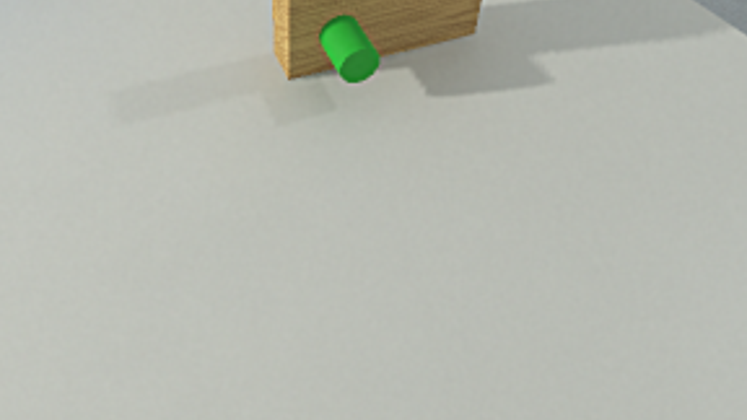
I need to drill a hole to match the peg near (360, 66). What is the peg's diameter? 23 mm
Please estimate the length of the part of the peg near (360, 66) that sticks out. 29 mm
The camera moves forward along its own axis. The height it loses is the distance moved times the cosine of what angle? 38°
